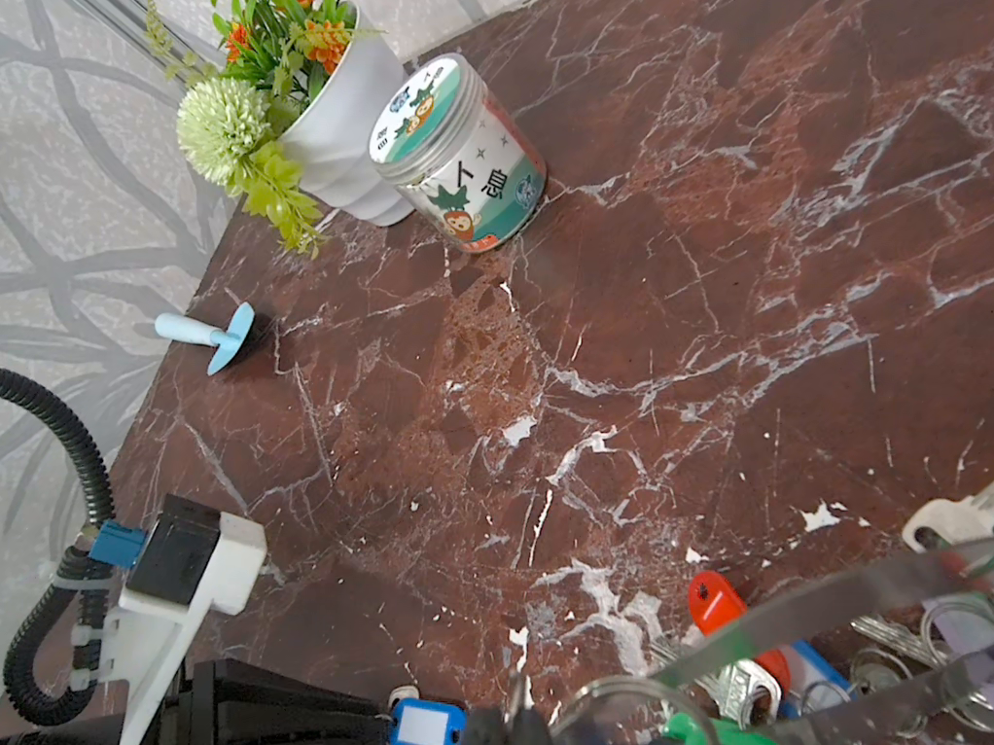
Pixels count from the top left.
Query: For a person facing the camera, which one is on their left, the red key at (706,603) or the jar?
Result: The red key.
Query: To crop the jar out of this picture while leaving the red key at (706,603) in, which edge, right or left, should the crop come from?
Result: Left.
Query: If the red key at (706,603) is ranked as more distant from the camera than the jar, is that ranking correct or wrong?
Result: Wrong.
